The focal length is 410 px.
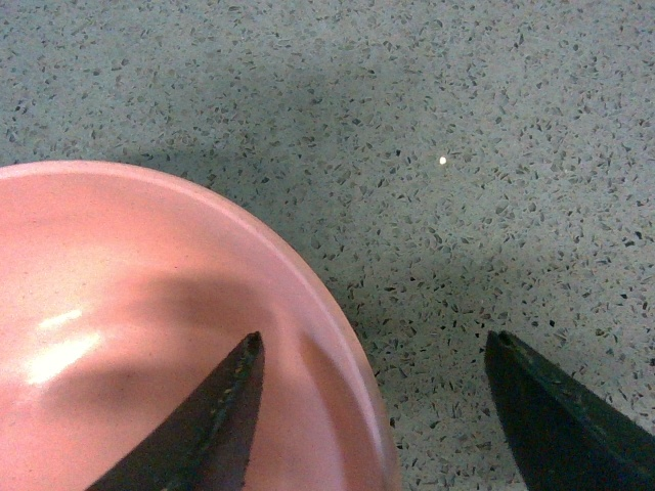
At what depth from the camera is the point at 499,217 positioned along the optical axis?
140 millimetres

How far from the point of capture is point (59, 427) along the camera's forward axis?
0.407 feet

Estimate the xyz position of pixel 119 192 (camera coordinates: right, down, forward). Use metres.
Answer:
(-0.047, -0.013, 0.092)

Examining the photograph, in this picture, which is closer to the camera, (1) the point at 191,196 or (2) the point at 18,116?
(1) the point at 191,196

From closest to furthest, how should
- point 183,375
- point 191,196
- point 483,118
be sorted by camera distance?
point 191,196 → point 183,375 → point 483,118

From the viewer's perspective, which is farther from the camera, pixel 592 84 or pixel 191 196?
pixel 592 84

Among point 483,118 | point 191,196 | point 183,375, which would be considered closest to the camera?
point 191,196

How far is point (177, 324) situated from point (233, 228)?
0.059 m

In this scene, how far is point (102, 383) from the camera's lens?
0.128 metres

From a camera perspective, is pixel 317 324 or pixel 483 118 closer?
pixel 317 324

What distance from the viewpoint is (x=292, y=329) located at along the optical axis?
0.109 m

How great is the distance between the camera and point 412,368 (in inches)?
5.05

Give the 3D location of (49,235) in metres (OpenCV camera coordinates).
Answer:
(-0.072, -0.004, 0.105)

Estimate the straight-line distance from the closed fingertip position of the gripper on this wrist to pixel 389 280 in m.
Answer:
0.040

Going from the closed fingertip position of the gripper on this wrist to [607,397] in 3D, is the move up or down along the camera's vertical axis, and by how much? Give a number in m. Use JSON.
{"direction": "down", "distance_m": 0.022}

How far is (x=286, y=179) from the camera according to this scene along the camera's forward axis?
5.85 inches

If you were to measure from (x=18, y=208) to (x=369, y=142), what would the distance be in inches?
4.27

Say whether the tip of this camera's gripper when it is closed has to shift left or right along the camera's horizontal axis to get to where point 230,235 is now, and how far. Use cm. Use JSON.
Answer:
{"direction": "left", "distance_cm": 3.0}

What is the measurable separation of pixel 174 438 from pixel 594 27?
0.200 meters

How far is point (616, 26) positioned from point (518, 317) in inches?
4.93

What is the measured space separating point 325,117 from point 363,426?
11.4cm

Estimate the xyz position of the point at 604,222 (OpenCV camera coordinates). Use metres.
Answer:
(0.094, -0.010, 0.137)

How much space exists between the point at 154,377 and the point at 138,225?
5.4 centimetres

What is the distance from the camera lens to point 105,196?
3.71 inches

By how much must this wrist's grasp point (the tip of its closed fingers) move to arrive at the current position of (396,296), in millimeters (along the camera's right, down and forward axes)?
(15, -7, 34)

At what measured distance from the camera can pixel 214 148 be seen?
0.154m

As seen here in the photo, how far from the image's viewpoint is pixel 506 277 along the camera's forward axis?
13.4 cm
